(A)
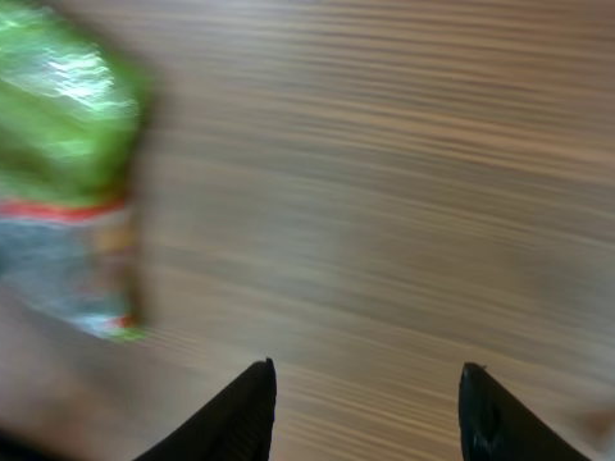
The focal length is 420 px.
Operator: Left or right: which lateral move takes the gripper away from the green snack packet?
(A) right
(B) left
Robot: (A) right
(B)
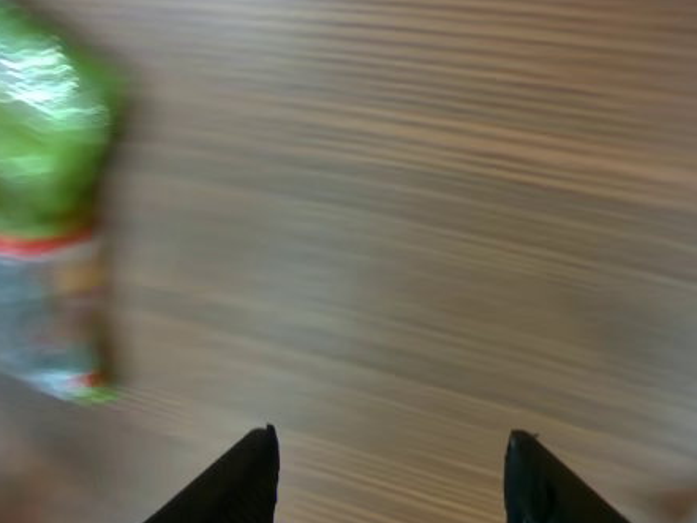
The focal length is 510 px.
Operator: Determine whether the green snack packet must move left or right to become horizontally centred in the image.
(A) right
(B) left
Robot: (A) right
